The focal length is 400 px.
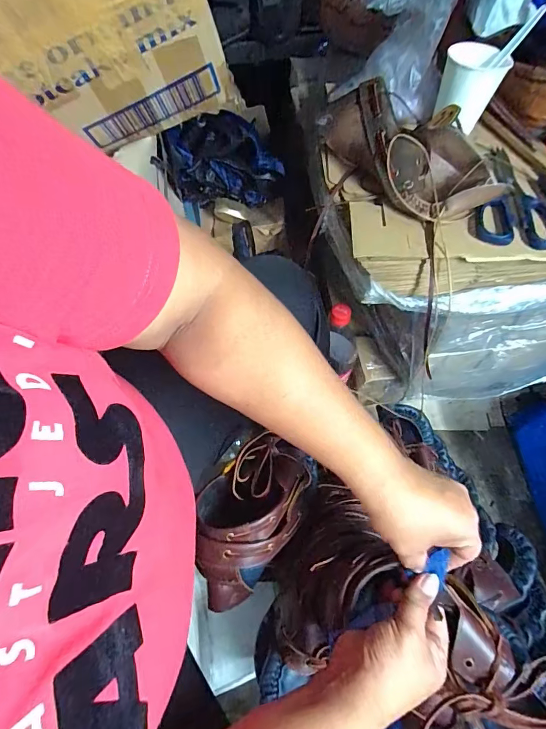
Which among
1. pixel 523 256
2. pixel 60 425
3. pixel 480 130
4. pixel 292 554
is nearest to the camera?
pixel 60 425

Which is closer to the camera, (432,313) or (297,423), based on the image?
(297,423)

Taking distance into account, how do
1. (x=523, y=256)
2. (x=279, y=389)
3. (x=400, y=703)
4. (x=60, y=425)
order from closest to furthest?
(x=60, y=425) < (x=279, y=389) < (x=400, y=703) < (x=523, y=256)

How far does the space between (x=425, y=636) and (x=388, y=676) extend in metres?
0.050

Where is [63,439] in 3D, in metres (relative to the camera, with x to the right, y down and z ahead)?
(-0.090, 0.032, 0.172)

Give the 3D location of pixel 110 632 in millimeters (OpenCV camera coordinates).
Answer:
(-74, 123, 183)

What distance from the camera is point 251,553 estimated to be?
0.403 meters

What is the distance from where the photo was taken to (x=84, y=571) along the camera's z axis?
179 millimetres

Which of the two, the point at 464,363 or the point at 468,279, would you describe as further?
the point at 464,363

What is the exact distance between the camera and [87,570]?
0.180 m

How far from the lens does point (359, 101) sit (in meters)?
0.471

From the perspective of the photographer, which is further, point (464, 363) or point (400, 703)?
point (464, 363)

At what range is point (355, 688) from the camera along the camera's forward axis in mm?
286

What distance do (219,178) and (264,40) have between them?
1.191 ft

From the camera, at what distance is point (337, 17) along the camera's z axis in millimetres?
643

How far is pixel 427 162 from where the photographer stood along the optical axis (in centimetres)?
45.0

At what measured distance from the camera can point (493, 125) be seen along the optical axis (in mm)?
527

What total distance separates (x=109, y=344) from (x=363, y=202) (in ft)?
1.205

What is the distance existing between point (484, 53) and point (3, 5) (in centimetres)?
50.2

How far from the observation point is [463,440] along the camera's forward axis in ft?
2.653

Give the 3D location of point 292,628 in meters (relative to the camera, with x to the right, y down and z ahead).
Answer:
(0.020, 0.272, 0.413)

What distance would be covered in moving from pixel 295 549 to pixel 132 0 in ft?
1.885

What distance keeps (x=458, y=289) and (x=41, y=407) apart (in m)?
0.435
